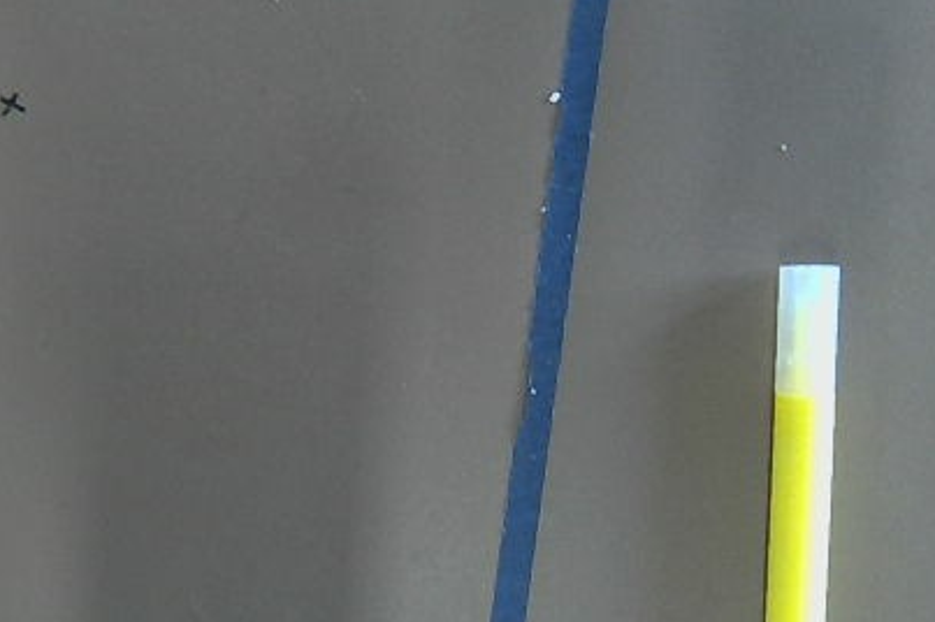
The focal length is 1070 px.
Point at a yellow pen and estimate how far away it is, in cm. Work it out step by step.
Location: (810, 288)
Edges: (771, 499), (829, 502)
Size in the image = sqrt((829 - 771)^2 + (502 - 499)^2) = 58 px
Real size: about 1.5 cm
Distance = focal length * real size / size in the image = 1070 * 1.5 / 58 = 27.7 cm
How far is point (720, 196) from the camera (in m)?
0.30
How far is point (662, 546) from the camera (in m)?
0.31
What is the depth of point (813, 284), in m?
0.29
